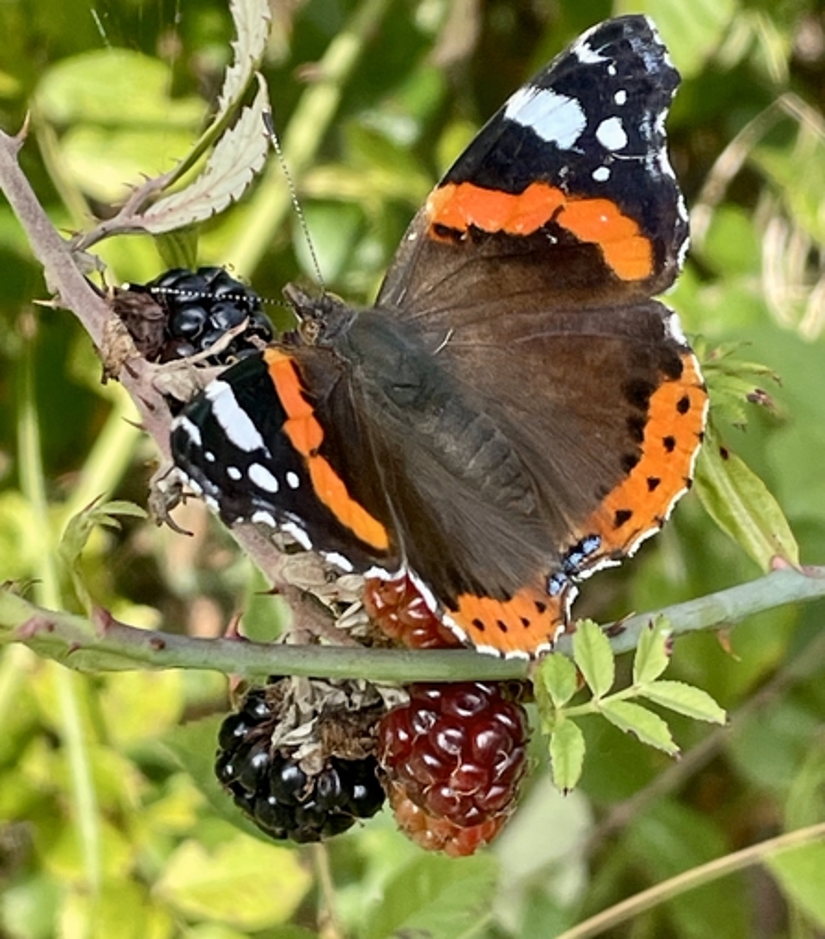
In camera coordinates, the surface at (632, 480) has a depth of 6.4 inches.
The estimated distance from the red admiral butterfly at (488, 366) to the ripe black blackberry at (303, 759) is 1.9 inches.
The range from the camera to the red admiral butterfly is 7.1 inches.
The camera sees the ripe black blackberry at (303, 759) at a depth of 5.7 inches.
